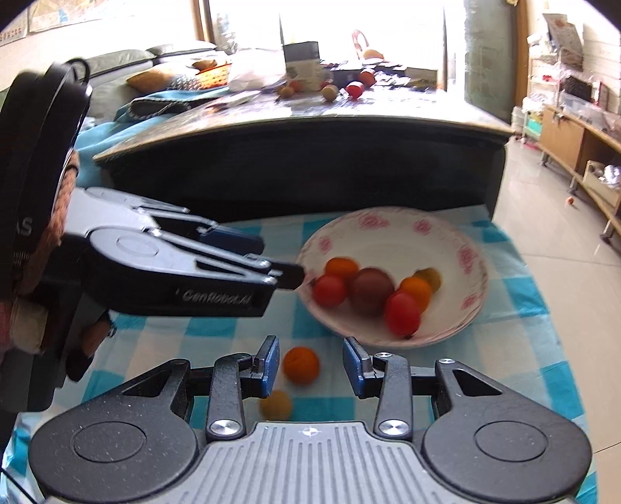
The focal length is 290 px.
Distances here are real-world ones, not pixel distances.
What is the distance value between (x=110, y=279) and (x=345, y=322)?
0.193 metres

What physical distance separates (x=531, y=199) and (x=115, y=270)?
1385mm

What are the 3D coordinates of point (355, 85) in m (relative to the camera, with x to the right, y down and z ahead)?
(0.069, -0.301, 0.385)

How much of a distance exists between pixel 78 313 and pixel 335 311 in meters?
0.198

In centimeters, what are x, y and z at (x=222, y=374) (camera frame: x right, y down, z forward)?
(-2.8, 3.1, 8.1)

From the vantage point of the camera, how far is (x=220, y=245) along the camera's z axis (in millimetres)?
196

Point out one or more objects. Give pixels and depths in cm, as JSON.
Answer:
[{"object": "yellow fruit", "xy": [276, 404], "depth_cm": 19.4}, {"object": "loose orange fruit", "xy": [301, 365], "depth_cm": 21.2}, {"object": "sofa", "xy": [115, 95], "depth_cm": 89.6}]

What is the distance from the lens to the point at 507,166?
1233mm

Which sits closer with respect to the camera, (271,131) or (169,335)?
(169,335)

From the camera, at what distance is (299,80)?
552mm

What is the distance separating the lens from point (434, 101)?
0.384 m

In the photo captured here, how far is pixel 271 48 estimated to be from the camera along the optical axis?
722 millimetres

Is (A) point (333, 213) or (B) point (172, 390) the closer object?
(B) point (172, 390)

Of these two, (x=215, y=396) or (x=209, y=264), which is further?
(x=209, y=264)

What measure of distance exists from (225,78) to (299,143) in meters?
1.107

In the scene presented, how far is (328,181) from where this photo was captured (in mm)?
349

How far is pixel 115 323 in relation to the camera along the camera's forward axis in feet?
0.939

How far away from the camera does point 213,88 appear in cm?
101.3
